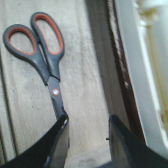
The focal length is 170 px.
In the tool frame, what is the left/right and up/down move toward the scissors at (x=40, y=52)?

7 centimeters left; 2 centimeters up

The scissors at (x=40, y=52): still ahead of the fingertips after they advance 7 centimeters in the direction they face?

yes

